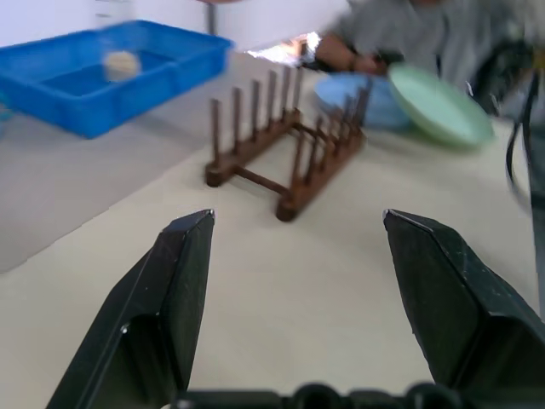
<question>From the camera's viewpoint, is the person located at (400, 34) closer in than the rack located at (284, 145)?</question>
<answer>No.</answer>
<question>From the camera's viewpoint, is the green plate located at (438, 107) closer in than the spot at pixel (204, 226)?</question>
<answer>No.</answer>
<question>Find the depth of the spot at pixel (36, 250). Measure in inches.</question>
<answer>I'd say 11.4 in.</answer>
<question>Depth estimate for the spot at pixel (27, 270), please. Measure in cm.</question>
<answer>27.3 cm from the camera.</answer>
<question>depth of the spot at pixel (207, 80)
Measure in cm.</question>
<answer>That's 61.2 cm.</answer>
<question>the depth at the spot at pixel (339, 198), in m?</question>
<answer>About 0.381 m from the camera.</answer>
